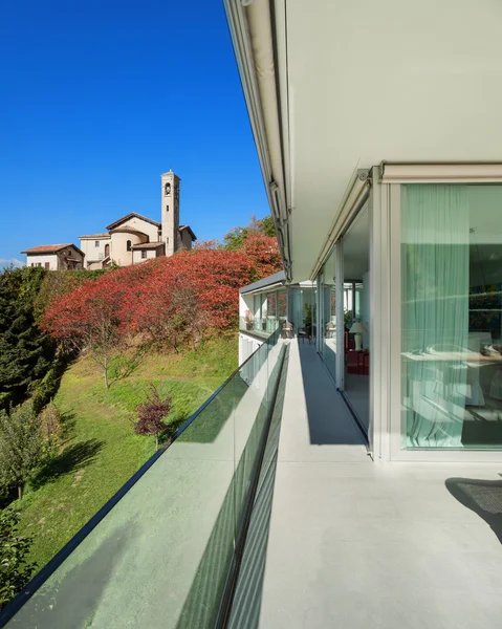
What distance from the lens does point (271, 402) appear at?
18.5 feet

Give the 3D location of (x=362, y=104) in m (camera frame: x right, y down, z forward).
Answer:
(0.60, -1.13, 2.08)

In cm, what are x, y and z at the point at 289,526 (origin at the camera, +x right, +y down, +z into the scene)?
(24, 132, 239)

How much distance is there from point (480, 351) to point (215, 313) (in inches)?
723

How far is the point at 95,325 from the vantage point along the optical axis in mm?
22656

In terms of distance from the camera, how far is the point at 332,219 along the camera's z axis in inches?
207

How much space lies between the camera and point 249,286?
59.9ft

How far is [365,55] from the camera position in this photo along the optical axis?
1642mm

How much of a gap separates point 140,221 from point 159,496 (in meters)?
48.6

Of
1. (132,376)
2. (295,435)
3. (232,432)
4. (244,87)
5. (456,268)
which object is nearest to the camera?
(244,87)

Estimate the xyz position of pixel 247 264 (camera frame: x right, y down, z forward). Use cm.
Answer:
(-18, -283, 2189)

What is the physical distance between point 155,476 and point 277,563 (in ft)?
4.46

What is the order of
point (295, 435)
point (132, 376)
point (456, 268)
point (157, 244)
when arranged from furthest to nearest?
point (157, 244) > point (132, 376) > point (295, 435) > point (456, 268)

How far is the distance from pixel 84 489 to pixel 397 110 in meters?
14.3

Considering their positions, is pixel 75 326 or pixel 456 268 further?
pixel 75 326

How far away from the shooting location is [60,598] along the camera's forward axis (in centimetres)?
61

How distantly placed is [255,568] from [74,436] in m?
16.7

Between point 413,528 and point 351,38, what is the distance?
8.49 feet

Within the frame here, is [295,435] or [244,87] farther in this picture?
[295,435]

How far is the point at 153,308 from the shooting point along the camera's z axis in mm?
21609

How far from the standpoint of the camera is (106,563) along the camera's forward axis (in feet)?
2.44

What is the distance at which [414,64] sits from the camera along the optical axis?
1730 millimetres

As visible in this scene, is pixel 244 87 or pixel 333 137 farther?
pixel 333 137
